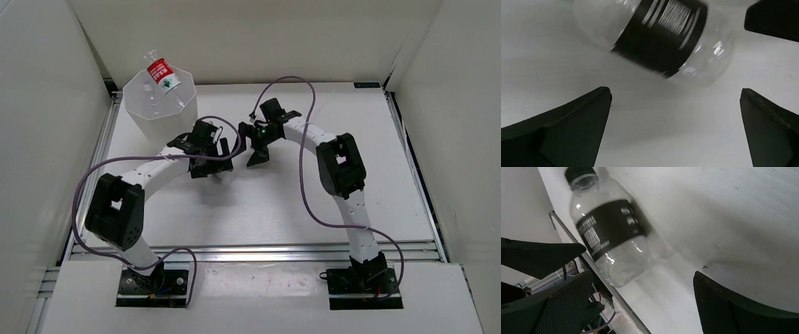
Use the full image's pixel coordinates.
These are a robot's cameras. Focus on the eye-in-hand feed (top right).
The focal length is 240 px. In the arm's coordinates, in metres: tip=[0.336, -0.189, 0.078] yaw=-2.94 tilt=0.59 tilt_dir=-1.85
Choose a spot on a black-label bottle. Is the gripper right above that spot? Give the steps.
Black-label bottle: pixel (652, 21)
Spot straight below the gripper: (654, 59)
Offset right in the image ≈ -0.010 m
Offset up in the image ≈ 0.045 m
Image right, in the arm's axes = (cos(yaw), sin(yaw)) = (cos(-2.94), sin(-2.94)) = (-0.980, -0.200)
Image up, in the arm's axes = (-sin(yaw), cos(yaw)) = (0.200, -0.980)
Move = offset right × image right + offset up × image up = -0.010 × (-0.980, -0.200) + 0.045 × (0.200, -0.980) = (0.019, -0.042) m
Goal = tip + move = (0.336, -0.189) + (0.019, -0.042) = (0.355, -0.231) m
Distance to move = √(0.019² + (-0.042)²) = 0.046 m
Lined up (within 0.02 m)? 0.046 ≥ 0.02, so no
